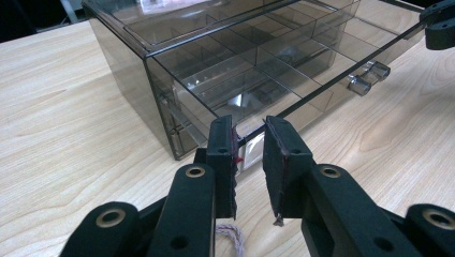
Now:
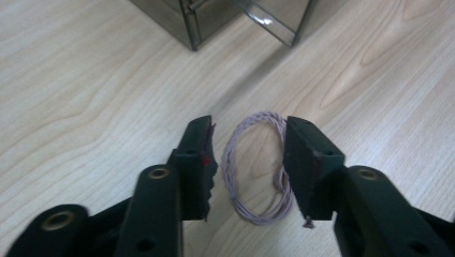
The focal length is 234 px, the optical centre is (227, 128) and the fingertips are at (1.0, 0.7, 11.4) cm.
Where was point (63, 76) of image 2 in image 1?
[64, 169]
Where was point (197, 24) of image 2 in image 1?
[181, 140]
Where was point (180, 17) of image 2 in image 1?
[165, 135]
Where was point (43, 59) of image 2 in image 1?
[54, 152]
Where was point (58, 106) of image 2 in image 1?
[49, 195]
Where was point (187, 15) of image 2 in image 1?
[170, 134]
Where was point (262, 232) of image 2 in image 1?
out of view
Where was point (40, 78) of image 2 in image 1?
[45, 168]
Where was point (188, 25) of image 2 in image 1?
[171, 141]
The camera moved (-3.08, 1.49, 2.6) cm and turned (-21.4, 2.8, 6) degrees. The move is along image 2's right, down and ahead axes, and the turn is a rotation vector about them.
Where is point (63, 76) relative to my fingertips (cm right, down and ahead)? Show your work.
Match in image 1: (64, 169)
Lens distortion: small
With the camera's turn undone = (64, 169) rotated by (21.4, -2.8, -6) degrees = (49, 99)
Disparity in y = 99 - 76 = 23 px
Pixels from centre = 99 - 128 = -29 px
Depth = (focal length * move down - pixels from centre * move ahead) / disparity = (234 * 1.49 - (-29) * 2.6) / 23 = (348.66 - (-75.4)) / 23 = 424.06 / 23 = 18.4 cm
Right of the camera: about -13.0 cm
Down from the camera: about -4.2 cm
Offset = (right, down, depth) - fingertips = (-13.0, -4.2, 18.4) - (1.0, 0.7, 11.4) = (-14.0, -4.9, 7.0) cm
Would the fingertips close on that exact spot? no
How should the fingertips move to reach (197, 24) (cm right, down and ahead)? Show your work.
Match in image 1: (181, 140)
Lens distortion: small
With the camera's turn undone = (181, 140) rotated by (21.4, -2.8, -6) degrees = (163, 56)
Disparity in x = 163 - 197 = -34 px
Pixels from centre = 163 - 227 = -64 px
Depth = (focal length * move right - pixels from centre * move ahead) / disparity = (234 * (-3.08) - (-64) * 2.6) / (-34) = (-720.72 - (-166.4)) / (-34) = -554.32 / (-34) = 16.3 cm
Right of the camera: about -2.1 cm
Down from the camera: about -7.4 cm
Offset = (right, down, depth) - fingertips = (-2.1, -7.4, 16.3) - (1.0, 0.7, 11.4) = (-3.1, -8.1, 4.9) cm
Would the fingertips close on that exact spot? no
